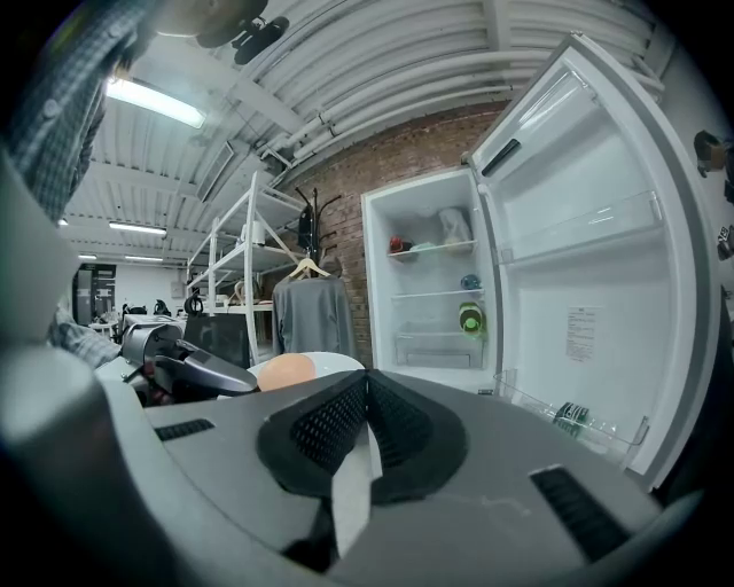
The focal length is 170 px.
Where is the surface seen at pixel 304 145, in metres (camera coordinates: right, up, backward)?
(-0.638, 1.446, -1.373)

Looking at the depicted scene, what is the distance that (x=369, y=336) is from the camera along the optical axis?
1.291 meters

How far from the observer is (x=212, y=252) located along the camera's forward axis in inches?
56.46

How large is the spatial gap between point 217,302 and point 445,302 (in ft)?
6.849

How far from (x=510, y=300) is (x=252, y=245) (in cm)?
137.3

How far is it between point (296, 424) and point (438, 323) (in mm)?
1009

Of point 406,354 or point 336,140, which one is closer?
point 406,354

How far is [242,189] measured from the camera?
174.7cm

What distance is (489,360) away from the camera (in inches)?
22.11

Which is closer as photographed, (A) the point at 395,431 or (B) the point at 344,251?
(A) the point at 395,431

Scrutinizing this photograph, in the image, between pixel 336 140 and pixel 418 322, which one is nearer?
pixel 418 322

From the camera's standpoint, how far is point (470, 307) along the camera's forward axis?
637 mm

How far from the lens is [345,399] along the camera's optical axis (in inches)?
3.26

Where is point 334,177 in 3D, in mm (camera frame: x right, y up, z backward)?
(-336, 1106, -1507)

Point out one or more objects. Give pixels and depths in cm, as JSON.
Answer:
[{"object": "fridge", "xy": [424, 298], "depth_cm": 99.2}, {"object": "egg", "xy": [284, 370], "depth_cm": 14.0}]

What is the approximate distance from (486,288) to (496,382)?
0.340 metres

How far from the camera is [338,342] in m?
0.875

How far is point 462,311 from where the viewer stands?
0.648 meters
